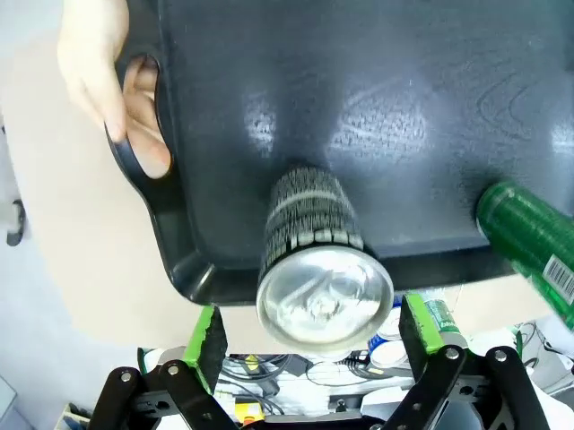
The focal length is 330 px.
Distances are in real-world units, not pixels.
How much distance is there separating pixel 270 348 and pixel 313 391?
389 mm

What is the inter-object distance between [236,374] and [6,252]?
1.969 m

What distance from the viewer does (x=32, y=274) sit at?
1.665 m

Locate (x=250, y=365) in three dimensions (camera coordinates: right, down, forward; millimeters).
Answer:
(-88, 363, 747)

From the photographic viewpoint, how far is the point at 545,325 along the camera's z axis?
1.657m

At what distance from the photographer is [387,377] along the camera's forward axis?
79.7cm

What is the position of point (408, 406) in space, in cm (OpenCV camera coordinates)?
(3.2, 4.9, 7.2)

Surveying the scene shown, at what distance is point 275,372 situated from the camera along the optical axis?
747 millimetres

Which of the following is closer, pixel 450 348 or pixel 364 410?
pixel 450 348

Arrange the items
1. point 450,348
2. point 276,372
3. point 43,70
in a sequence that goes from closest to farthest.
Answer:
point 450,348
point 43,70
point 276,372

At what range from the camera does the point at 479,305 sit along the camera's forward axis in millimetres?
512

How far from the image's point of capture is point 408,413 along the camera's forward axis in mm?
69

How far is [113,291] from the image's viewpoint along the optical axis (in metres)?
0.518

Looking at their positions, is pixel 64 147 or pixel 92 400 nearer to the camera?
pixel 64 147

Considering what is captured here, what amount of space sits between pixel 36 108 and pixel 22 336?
8.990 ft

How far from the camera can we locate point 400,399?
0.786 meters

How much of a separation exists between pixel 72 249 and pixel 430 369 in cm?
57.8
